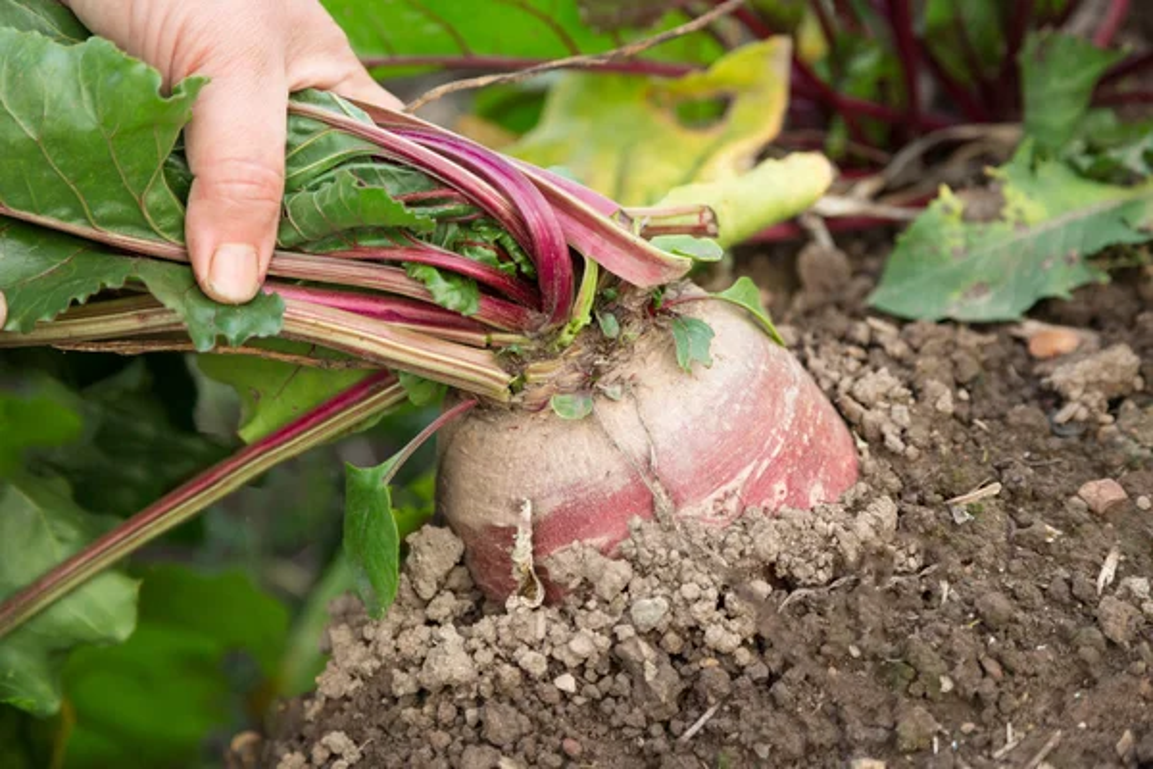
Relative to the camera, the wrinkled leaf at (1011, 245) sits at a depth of 51.7 cm.
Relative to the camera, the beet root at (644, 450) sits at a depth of 42.9 cm.
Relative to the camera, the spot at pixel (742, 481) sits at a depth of 43.2 cm.
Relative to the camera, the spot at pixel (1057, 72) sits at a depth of 54.4 cm.
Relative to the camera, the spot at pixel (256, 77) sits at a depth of 40.5 cm.
